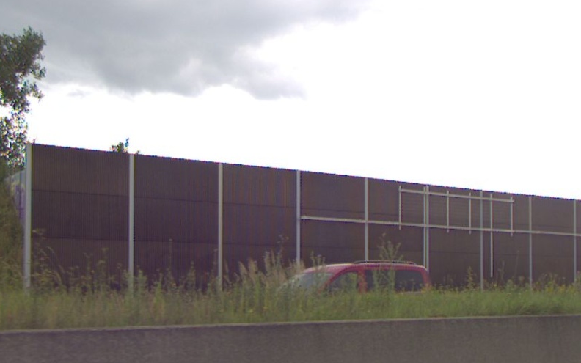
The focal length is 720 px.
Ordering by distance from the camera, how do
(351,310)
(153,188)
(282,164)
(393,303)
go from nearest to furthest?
(351,310)
(393,303)
(153,188)
(282,164)

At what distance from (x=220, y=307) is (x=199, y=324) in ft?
2.77

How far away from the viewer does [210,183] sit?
120 feet

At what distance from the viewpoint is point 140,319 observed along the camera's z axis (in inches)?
261

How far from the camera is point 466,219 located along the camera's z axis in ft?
158

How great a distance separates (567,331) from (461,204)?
39305 millimetres

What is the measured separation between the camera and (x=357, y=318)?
294 inches

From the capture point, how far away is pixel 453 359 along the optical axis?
823cm

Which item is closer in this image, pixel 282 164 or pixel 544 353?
pixel 544 353

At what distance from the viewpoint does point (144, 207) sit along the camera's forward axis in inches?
1352

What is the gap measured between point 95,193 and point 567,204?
36283mm

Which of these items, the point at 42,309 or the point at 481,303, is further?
the point at 481,303

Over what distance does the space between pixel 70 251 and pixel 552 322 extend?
2595cm

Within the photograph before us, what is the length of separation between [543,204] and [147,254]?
31.2 meters

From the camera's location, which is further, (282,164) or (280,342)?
(282,164)

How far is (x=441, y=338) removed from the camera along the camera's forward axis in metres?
8.14

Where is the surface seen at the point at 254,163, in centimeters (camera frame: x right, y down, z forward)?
(-199, -89, 3841)

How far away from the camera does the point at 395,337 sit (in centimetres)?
771

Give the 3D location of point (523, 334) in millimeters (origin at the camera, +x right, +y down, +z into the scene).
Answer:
(2776, 1787, 9003)

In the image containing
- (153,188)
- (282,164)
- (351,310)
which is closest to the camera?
(351,310)

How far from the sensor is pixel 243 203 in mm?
37833

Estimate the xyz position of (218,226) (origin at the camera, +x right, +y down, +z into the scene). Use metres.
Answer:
(-3.71, 2.21, 36.80)

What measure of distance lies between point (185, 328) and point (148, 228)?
94.2 ft
